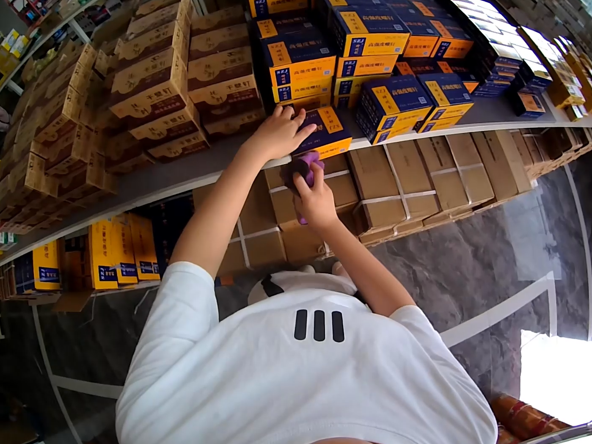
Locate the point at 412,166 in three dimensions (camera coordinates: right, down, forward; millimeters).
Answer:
(405, -194, 827)

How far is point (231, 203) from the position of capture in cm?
40.1

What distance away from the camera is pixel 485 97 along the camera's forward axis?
1.956ft

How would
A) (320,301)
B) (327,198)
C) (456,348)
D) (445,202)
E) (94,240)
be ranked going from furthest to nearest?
1. (456,348)
2. (94,240)
3. (445,202)
4. (327,198)
5. (320,301)

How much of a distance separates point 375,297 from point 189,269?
312 millimetres

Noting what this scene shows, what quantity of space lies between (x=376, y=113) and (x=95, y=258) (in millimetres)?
1176

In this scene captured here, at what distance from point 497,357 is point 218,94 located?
2.503 m

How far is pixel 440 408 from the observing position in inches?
6.87

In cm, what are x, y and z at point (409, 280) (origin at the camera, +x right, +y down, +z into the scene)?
(74.6, 38.4, 156.4)

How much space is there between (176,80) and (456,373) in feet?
1.958

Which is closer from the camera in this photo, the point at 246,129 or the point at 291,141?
the point at 291,141

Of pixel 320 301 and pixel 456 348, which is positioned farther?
pixel 456 348

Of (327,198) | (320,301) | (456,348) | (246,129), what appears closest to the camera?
(320,301)

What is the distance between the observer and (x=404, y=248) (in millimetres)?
1544

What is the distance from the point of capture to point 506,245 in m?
1.597

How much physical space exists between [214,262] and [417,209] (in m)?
0.679

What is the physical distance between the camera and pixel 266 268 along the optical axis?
4.501ft

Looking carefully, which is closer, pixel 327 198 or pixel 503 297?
pixel 327 198

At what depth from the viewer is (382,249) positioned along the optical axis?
1554 mm

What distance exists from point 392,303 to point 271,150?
335 millimetres

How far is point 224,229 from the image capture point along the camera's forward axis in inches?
15.78

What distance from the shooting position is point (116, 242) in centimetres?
106.4

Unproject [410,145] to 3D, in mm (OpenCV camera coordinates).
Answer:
(417, -279, 853)
